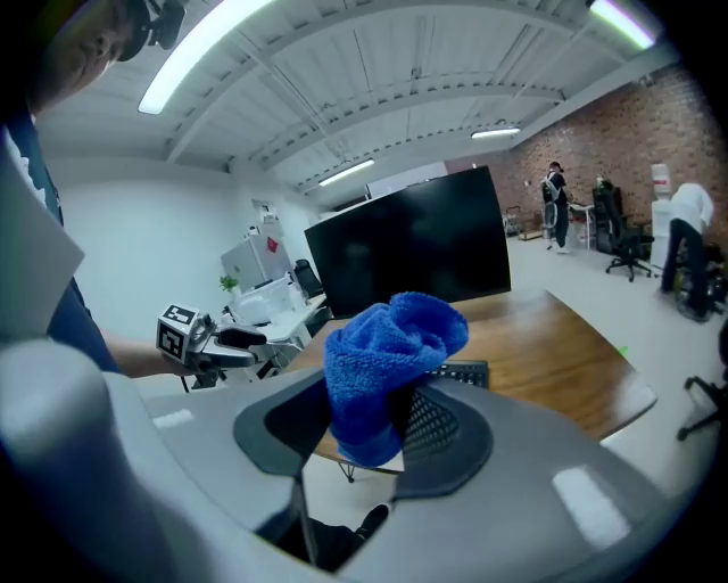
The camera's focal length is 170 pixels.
Seen from the camera, the cloth near column 381, row 366 lies at a depth of 73 mm.
Of the spot at pixel column 298, row 413 and the spot at pixel column 258, row 158, the one in front from the camera's view is the spot at pixel column 298, row 413.
The distance between the lens and the spot at pixel column 281, row 249 is 1890 mm.
The vector from the spot at pixel column 255, row 268 to the cloth near column 381, row 366 has a length of 1838 mm.
